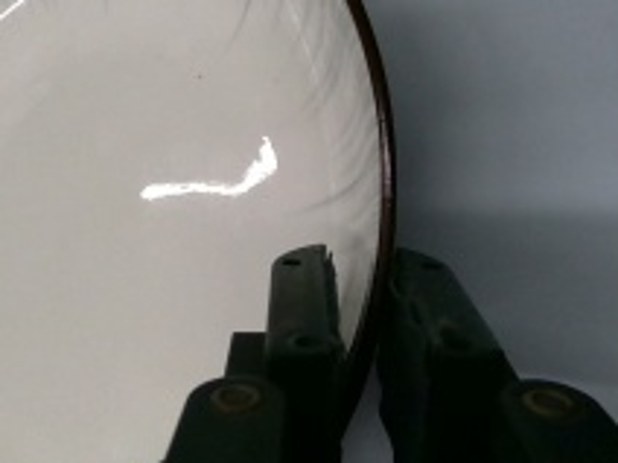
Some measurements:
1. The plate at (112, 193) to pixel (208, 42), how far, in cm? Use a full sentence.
distance from the plate at (112, 193) to pixel (208, 42) is roughly 5 cm
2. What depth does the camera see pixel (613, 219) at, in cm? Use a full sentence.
In this image, the depth of pixel (613, 219) is roughly 11 cm.
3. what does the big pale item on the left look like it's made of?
Glazed ceramic, by the look of it
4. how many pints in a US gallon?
8 pints
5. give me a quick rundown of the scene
A large, glossy off-white dish with a dark brown rim fills the left side, over a plain grey-blue background. Two black gripper fingers come up from the bottom, one on each side of the rim. Light glints off the dish's surface.
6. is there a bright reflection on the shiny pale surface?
Yes, there is
